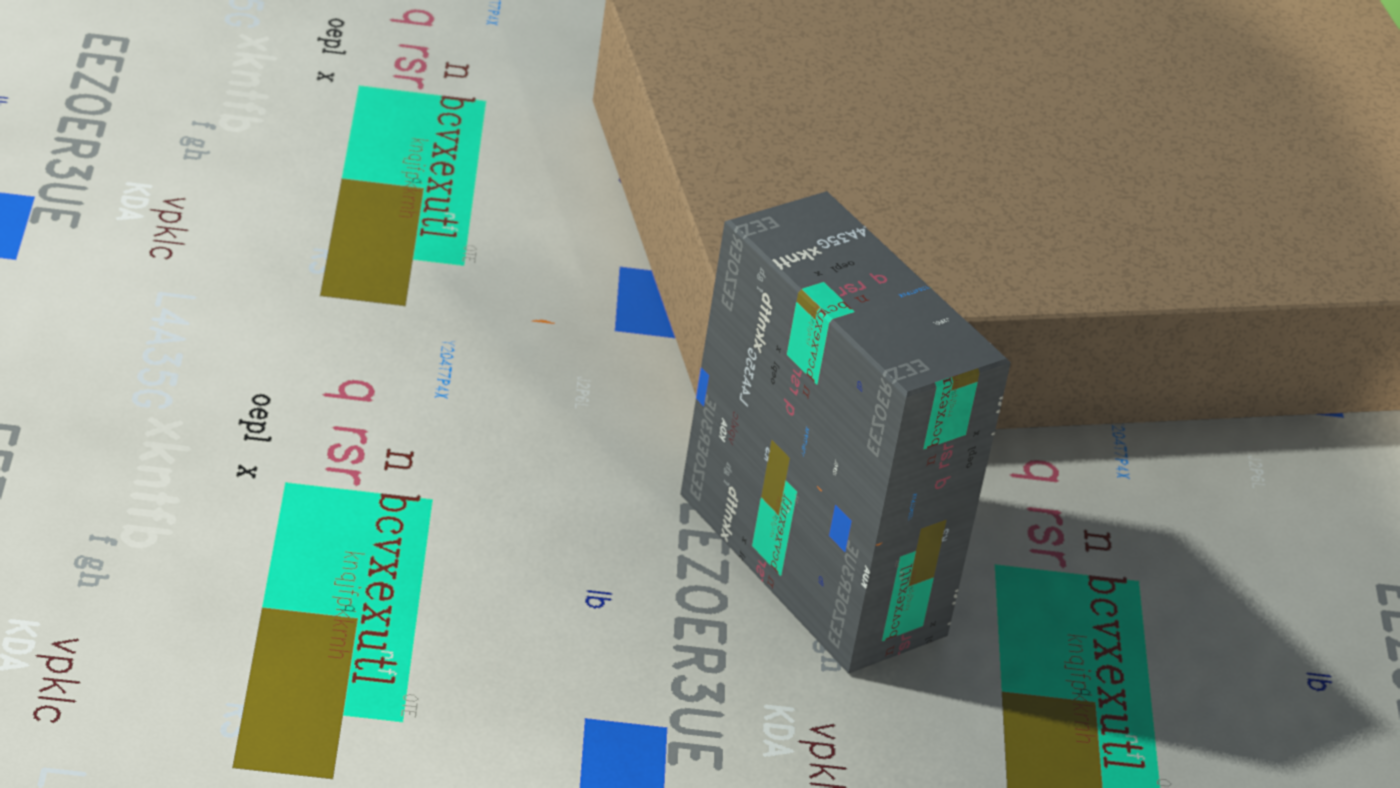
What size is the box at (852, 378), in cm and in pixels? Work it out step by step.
True size ≈ 9.2 cm
Endpoints: (811, 634), (876, 237)
Apparent size = √((876 − 811)² + (634 − 237)²) = 402 px
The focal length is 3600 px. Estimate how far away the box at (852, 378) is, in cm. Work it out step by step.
Distance from the camera = focal length × true size ÷ apparent size = 3600 × 9.2 ÷ 402 = 82.4 cm
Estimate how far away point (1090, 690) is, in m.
0.82
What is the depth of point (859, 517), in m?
0.79
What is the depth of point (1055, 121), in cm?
93.6
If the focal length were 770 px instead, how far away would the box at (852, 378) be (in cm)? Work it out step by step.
Distance from the camera = focal length × true size ÷ apparent size = 770 × 9.2 ÷ 402 = 17.6 cm
